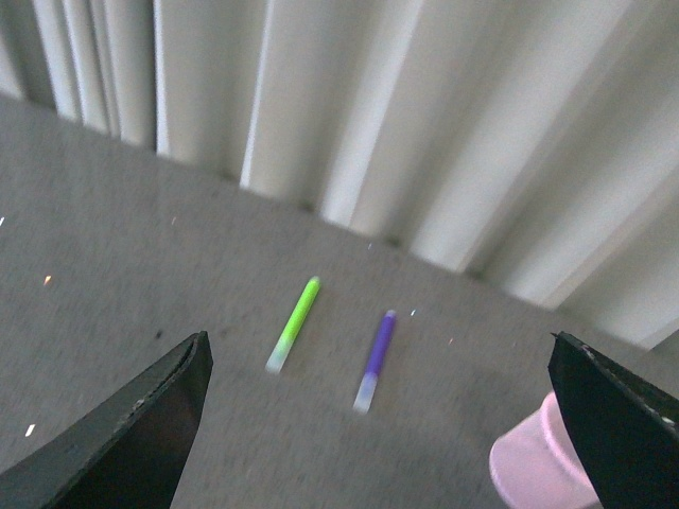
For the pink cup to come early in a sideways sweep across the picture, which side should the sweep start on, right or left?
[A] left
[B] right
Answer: B
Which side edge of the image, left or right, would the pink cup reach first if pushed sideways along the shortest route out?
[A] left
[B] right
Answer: B
